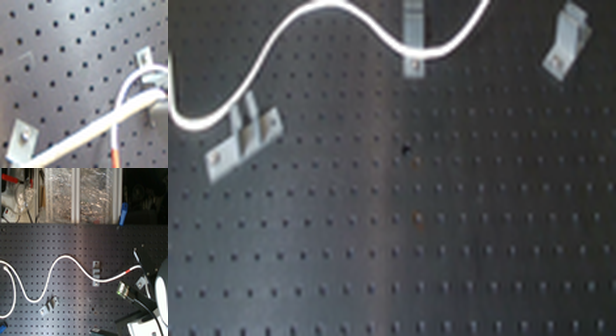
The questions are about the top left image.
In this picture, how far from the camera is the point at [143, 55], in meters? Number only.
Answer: 0.396
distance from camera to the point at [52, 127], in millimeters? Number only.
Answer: 322
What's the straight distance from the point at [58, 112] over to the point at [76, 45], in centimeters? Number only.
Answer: 6.7
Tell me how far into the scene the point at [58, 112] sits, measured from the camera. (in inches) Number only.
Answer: 12.8
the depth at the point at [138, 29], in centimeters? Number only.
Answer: 39.7
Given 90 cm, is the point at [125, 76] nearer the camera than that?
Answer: yep
